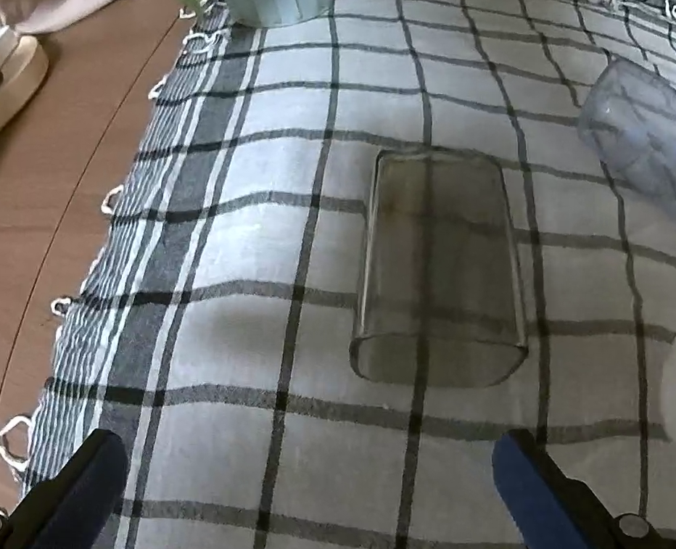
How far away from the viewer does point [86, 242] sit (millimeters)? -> 244 millimetres
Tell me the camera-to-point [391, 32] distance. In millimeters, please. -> 320 millimetres
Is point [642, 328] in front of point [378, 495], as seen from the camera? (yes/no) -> no
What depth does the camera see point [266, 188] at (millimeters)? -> 244 millimetres
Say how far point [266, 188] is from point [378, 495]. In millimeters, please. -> 169 millimetres
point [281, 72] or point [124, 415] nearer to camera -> point [124, 415]
